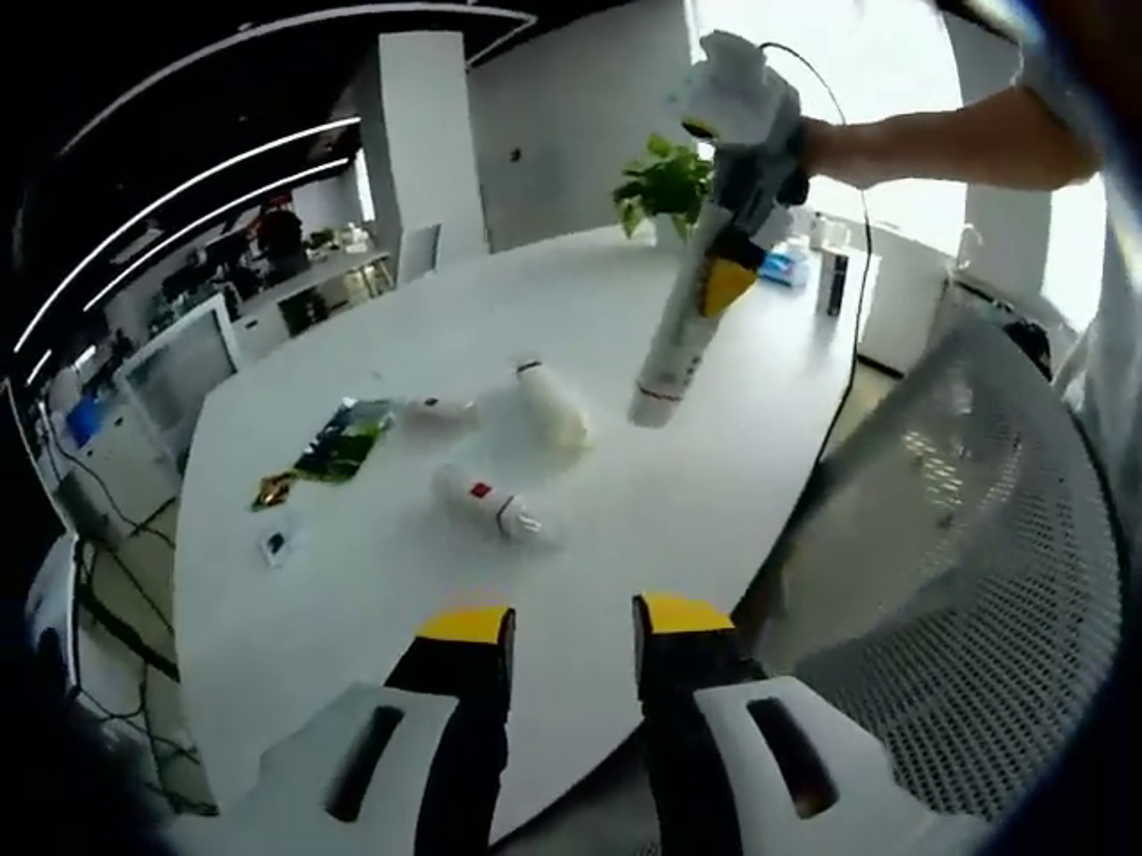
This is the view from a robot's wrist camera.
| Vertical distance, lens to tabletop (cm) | 24.8 |
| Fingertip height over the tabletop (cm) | 13.2 |
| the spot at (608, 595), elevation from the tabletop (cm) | 0.0 |
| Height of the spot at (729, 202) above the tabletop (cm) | 22.9 |
